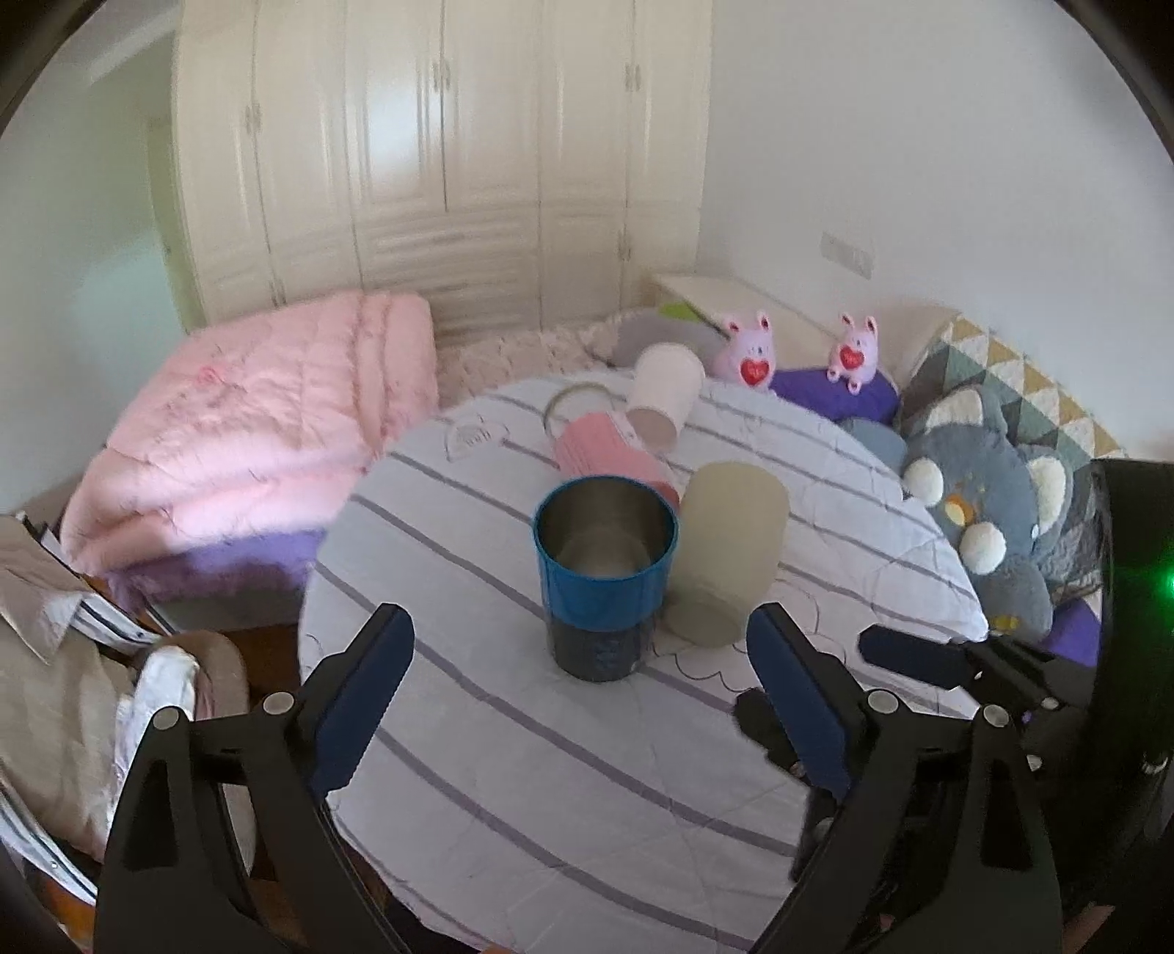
hey, quick one: if someone slid the blue metal cup located at (605, 534) over to the white paper cup located at (670, 376), would it be getting closer to the camera or farther from it? -> farther
Compared with 4 cm, is the blue metal cup located at (605, 534) narrower? (yes/no) -> no
Ignoring left and right, is the blue metal cup located at (605, 534) up or down from the white paper cup located at (670, 376) in the picture? -> down
In camera depth, does carrying the blue metal cup located at (605, 534) to the grey plush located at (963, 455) take it farther from the lens or closer to the lens? -> farther
To bring the blue metal cup located at (605, 534) to the grey plush, should the robot move it toward the left or the right side of the image? -> right
I need the grey plush at the white paper cup located at (670, 376). Do I move it left or right in the picture? -> left
